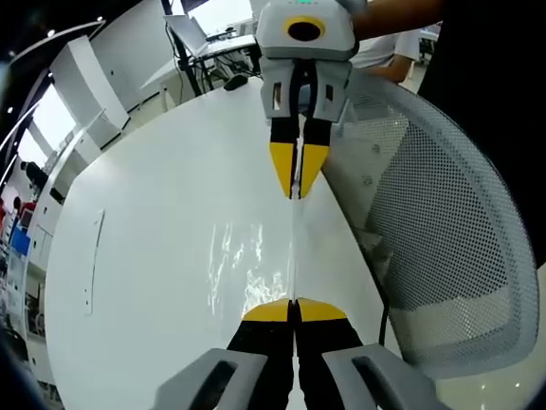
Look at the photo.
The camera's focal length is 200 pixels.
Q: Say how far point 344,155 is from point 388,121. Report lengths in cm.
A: ~10cm
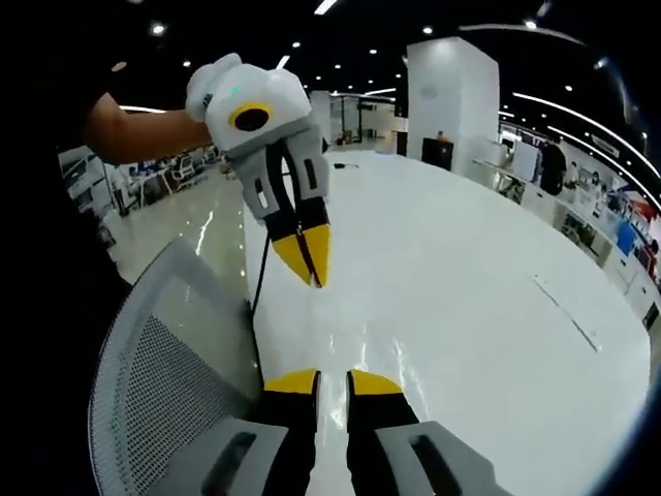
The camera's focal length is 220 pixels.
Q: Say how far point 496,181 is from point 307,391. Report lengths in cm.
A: ~292cm
